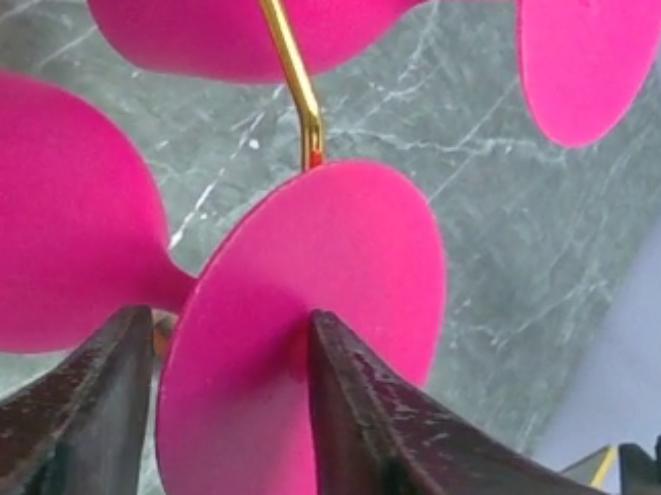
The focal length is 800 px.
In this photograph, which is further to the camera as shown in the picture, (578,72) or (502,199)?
(502,199)

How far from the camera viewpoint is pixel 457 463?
0.265 ft

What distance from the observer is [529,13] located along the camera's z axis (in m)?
0.174

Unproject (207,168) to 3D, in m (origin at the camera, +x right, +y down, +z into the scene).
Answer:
(-0.079, -0.050, 0.507)

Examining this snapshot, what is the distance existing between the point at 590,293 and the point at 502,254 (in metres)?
0.217

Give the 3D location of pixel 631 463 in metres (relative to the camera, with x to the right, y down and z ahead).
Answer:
(0.199, 0.144, 0.562)

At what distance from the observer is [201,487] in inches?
5.23

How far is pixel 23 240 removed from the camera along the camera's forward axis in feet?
0.590

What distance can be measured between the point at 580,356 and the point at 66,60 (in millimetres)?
749

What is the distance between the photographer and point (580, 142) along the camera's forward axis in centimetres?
20.0

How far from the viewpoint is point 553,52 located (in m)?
0.186

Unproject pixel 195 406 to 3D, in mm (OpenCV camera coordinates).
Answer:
(-22, 26, 128)

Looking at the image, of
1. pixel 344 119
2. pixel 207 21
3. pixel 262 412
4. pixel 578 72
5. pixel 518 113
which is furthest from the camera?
pixel 518 113

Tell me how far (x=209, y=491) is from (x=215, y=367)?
0.023m

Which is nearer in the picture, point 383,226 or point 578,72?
point 383,226

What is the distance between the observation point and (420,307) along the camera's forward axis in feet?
0.562

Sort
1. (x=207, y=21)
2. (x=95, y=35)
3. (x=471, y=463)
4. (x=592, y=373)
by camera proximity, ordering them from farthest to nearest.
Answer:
(x=592, y=373) > (x=95, y=35) > (x=207, y=21) > (x=471, y=463)

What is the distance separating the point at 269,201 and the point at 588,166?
815mm

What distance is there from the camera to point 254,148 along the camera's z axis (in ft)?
1.749

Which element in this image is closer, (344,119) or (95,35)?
(95,35)

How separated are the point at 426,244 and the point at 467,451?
83mm

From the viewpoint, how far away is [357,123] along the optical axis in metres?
0.602

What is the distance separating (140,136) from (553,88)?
0.322 meters
